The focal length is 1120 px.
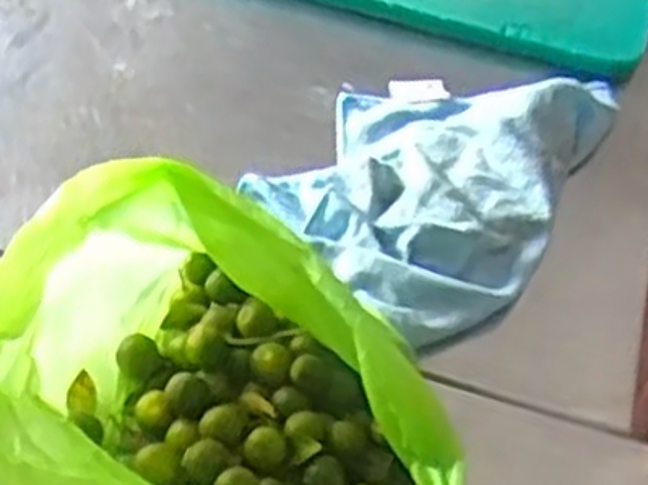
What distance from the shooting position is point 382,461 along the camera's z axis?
0.621 metres

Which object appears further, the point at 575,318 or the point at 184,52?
the point at 184,52

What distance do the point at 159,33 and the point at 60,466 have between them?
422mm

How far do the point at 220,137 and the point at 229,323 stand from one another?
7.31 inches

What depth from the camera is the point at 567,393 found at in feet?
2.296

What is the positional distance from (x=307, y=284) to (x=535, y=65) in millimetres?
351

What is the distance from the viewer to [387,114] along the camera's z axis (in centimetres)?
81.8

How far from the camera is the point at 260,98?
32.51 inches

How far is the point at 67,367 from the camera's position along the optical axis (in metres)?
0.693

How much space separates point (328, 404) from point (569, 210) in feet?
0.782

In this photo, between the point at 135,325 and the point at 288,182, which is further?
the point at 288,182

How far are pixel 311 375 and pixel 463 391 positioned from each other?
10.6 cm

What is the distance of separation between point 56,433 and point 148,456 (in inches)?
2.55

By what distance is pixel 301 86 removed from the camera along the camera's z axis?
840 mm

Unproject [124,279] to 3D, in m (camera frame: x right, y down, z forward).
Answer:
(-0.126, 0.023, 0.700)

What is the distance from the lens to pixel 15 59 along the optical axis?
82.3 centimetres

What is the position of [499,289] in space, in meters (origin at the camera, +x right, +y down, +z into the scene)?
(0.112, 0.030, 0.721)

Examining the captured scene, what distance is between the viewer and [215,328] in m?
0.648

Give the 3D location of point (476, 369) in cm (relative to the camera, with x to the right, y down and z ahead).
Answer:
(9.5, 7.9, 70.0)

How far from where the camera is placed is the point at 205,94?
2.699ft
